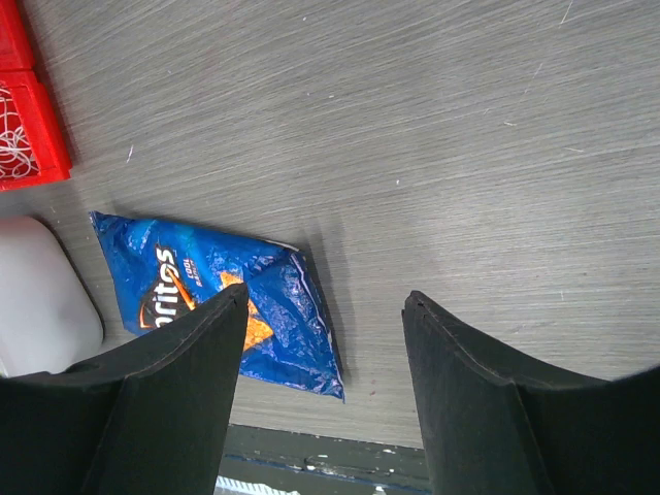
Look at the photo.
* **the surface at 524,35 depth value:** 272 mm.
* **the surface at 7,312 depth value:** 467 mm.
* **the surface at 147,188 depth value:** 460 mm.
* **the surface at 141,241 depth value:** 458 mm.
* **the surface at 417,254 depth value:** 358 mm.
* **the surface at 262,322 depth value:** 436 mm.
